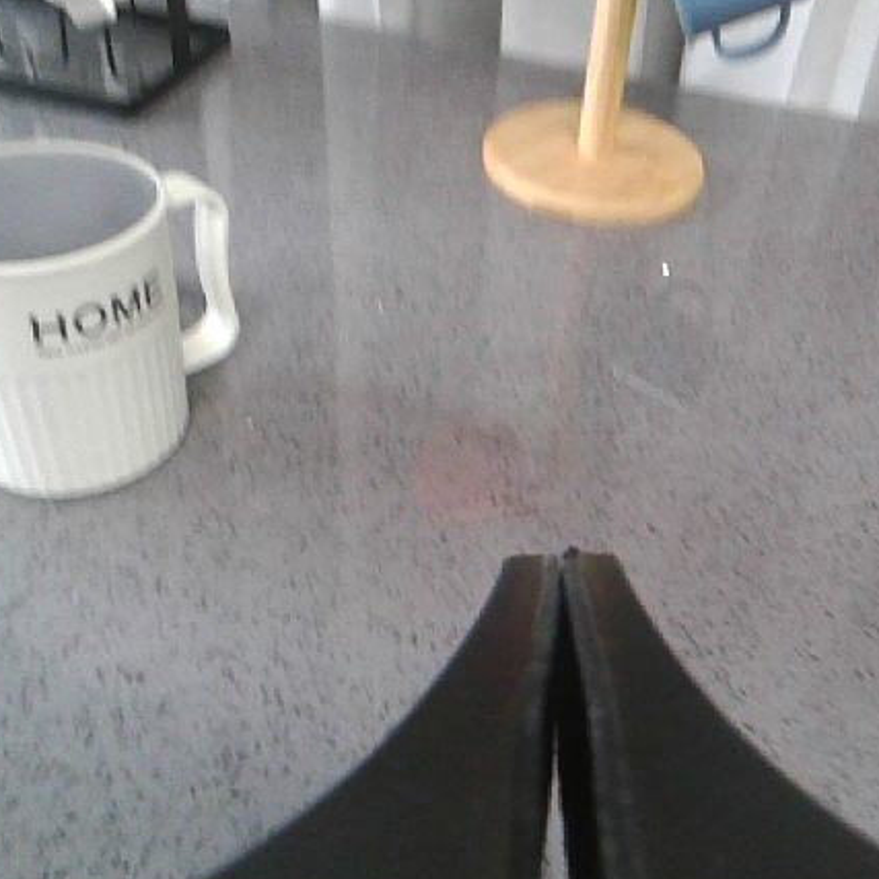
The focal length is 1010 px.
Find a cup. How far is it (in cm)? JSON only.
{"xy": [40, 272], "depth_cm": 30.1}
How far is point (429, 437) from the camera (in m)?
0.405
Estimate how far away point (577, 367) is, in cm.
45.0
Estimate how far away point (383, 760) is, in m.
0.073
